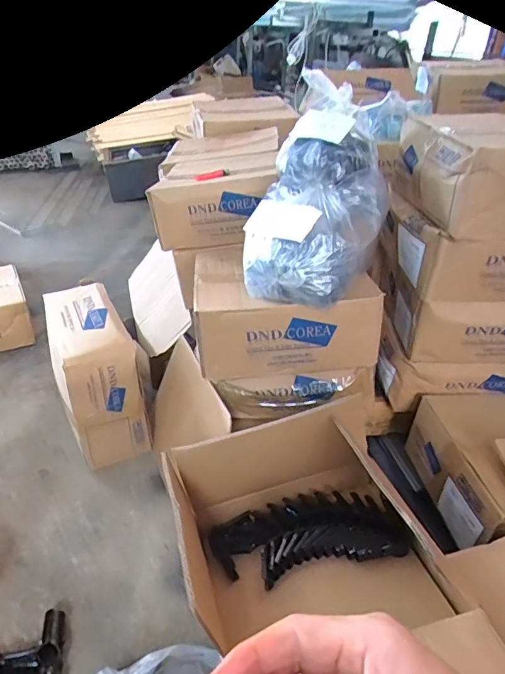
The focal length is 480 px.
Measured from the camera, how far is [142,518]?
3.039ft

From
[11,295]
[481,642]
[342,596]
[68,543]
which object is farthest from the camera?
[11,295]

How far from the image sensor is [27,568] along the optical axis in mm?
835

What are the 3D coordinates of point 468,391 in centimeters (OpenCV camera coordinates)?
(42.1, 10.6, 93.2)

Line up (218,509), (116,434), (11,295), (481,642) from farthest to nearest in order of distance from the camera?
(11,295) → (116,434) → (218,509) → (481,642)

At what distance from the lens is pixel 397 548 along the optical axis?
0.713 m

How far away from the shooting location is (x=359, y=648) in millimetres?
225

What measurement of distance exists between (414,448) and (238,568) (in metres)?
0.428

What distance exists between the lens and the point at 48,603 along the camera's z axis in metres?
0.780

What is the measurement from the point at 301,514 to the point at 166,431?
1.227 ft

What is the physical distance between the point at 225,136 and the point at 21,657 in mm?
1437

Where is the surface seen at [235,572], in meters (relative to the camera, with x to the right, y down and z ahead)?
(-0.025, 0.356, 0.721)

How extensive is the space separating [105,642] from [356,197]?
81.5cm

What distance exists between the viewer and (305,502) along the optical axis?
0.799 m

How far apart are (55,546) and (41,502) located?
12.0 cm

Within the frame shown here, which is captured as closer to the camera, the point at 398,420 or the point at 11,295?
the point at 398,420

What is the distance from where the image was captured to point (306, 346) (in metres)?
0.843

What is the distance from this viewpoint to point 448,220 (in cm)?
76.5

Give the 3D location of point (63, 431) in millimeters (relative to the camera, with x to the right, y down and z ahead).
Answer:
(-447, 224, 1127)

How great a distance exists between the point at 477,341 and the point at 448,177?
30.3cm

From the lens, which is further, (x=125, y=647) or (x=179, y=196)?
(x=179, y=196)

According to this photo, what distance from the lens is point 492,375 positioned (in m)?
0.911

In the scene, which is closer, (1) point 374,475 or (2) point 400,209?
(1) point 374,475
